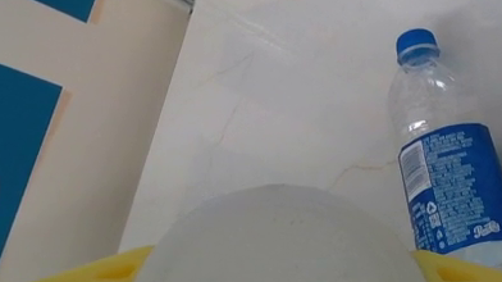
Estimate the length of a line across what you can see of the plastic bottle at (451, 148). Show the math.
Physical size ≈ 5.7 cm
Edge pixels: (399, 164), (489, 137)
Size in pixels = √((489 − 399)² + (164 − 137)²) = 94 px
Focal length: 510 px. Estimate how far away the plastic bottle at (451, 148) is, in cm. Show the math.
Distance = focal length × physical size ÷ size in pixels = 510 × 5.7 ÷ 94 = 30.9 cm
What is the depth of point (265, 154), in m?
0.527
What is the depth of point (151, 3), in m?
0.861
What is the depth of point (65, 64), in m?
0.759
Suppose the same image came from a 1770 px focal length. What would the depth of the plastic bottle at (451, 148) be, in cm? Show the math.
Distance = focal length × physical size ÷ size in pixels = 1770 × 5.7 ÷ 94 = 107.3 cm
